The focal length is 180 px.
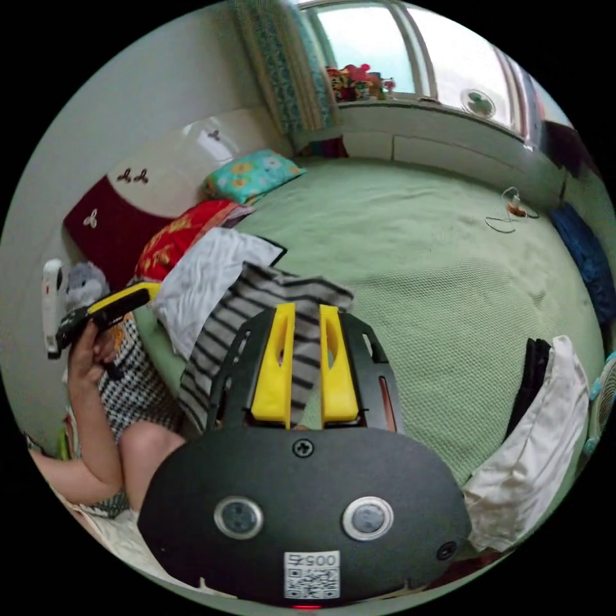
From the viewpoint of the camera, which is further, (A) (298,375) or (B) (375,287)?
(B) (375,287)

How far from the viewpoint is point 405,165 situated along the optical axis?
3.247 ft

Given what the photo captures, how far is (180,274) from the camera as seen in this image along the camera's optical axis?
1.719 feet

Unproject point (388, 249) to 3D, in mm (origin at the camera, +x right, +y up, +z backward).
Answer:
(237, 183, -493)

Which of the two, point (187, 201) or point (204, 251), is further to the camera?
point (187, 201)

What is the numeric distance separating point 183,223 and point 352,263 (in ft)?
2.910

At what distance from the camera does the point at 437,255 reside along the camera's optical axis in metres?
0.441

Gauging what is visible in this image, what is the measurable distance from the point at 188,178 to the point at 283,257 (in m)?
1.037

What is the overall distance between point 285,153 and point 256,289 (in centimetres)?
179.3

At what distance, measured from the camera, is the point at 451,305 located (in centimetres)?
35.1

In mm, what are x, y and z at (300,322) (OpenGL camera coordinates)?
(-21, -27, -403)

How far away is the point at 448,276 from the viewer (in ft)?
1.278

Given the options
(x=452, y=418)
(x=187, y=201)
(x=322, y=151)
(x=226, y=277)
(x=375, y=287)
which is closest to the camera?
(x=452, y=418)

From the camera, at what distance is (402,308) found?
0.382 meters

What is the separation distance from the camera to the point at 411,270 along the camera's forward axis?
428 millimetres

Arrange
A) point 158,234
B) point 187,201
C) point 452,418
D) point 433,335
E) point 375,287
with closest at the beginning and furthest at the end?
point 452,418
point 433,335
point 375,287
point 158,234
point 187,201

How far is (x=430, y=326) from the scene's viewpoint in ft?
1.116

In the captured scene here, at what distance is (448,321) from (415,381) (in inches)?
6.28

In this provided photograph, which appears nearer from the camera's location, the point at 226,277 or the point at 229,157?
the point at 226,277

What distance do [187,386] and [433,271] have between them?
72.1 centimetres

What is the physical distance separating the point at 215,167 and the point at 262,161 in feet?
1.122

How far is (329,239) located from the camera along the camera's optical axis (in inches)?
22.49

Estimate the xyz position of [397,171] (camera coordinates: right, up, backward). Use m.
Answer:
(0.593, 0.934, -0.915)
